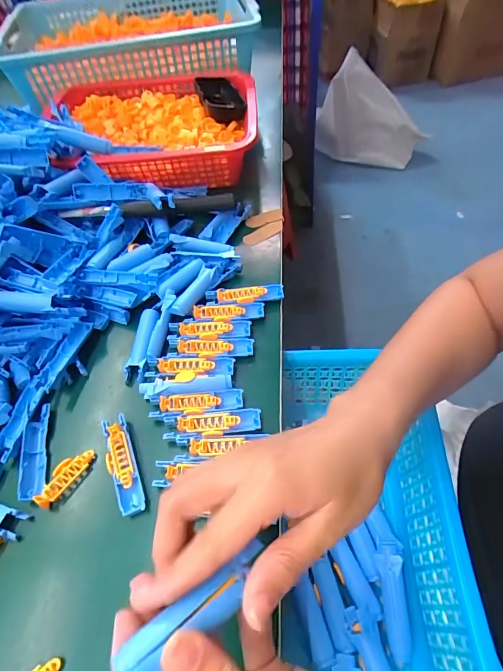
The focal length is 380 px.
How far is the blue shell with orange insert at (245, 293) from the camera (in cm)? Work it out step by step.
Edges: (206, 298), (283, 292)
Actual size ≈ 7.8 cm
Apparent size = √((283 - 206)² + (298 - 292)²) = 77 px
Depth = focal length × actual size / apparent size = 380 × 7.8 / 77 = 38.5 cm
